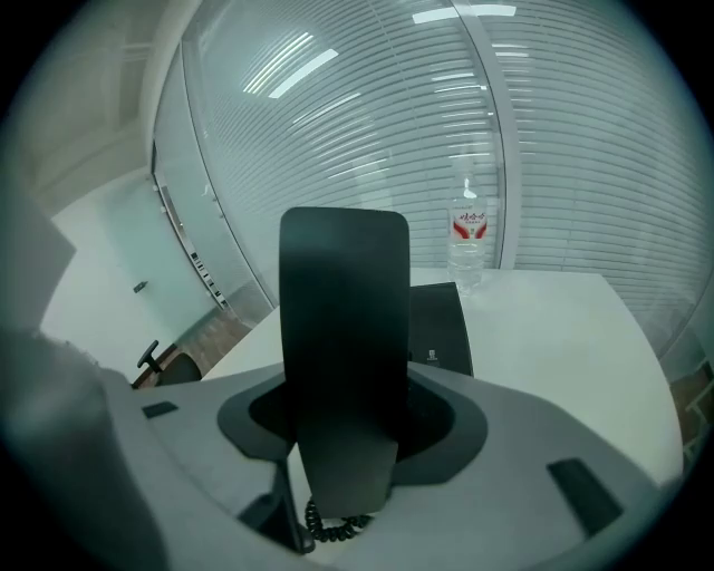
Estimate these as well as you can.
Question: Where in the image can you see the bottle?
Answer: (x=470, y=241)

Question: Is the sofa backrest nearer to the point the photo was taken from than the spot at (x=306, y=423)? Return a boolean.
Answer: I can't tell, because I don't see any sofa backrest.

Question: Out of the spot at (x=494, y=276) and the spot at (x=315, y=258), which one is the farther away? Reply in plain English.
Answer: The spot at (x=494, y=276) is the farther one.

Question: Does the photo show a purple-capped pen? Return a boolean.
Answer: False

